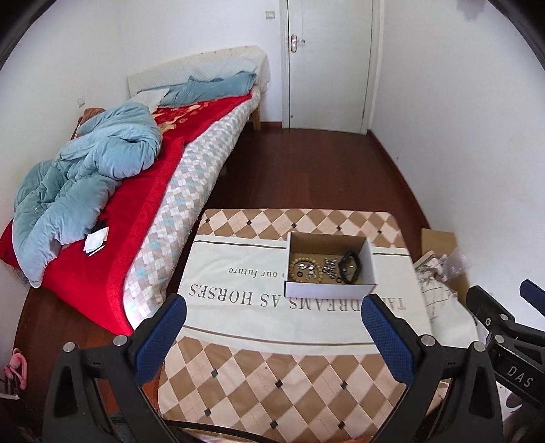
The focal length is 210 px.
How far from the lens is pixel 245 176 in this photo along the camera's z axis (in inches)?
59.86

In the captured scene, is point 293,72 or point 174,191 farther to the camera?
point 293,72

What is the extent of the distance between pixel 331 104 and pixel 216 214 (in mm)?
1937

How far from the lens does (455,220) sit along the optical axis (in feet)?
2.582

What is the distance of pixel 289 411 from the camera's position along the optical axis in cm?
25.9

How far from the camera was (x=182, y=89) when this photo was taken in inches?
62.99

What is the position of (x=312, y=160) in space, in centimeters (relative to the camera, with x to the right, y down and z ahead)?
(32.7, -49.6, 166.2)

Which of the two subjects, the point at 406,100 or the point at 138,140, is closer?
the point at 138,140

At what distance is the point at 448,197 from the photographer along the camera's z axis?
2.786ft

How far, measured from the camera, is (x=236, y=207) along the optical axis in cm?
128.1

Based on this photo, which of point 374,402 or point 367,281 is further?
point 367,281

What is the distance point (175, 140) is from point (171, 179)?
0.236m

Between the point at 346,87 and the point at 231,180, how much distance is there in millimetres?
1503

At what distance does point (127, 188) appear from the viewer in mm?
651

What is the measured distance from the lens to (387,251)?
49.3 centimetres

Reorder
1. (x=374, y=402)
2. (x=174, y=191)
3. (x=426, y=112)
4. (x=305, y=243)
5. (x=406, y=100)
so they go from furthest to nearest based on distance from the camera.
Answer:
(x=406, y=100) → (x=426, y=112) → (x=174, y=191) → (x=305, y=243) → (x=374, y=402)

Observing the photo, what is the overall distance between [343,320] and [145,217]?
0.576m

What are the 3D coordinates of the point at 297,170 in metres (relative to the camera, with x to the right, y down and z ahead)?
(0.185, -0.387, 1.558)

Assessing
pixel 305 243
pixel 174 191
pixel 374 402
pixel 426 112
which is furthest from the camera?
pixel 426 112

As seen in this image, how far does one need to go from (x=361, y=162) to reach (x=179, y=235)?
1590 millimetres

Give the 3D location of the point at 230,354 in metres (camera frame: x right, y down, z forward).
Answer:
(-0.079, 0.248, 0.338)

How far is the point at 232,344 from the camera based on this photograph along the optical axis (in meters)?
0.353

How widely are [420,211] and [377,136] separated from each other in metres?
1.073
